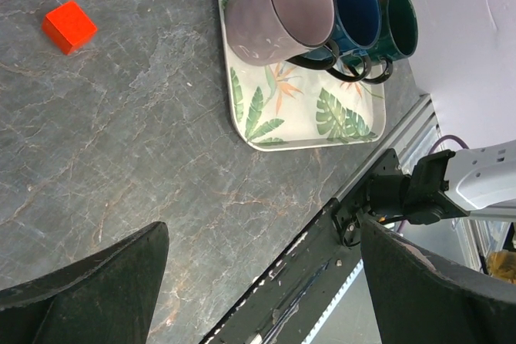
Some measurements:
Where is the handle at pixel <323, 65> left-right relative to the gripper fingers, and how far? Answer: Right 67 mm.
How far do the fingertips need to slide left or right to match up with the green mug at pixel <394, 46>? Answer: Right 167 mm.
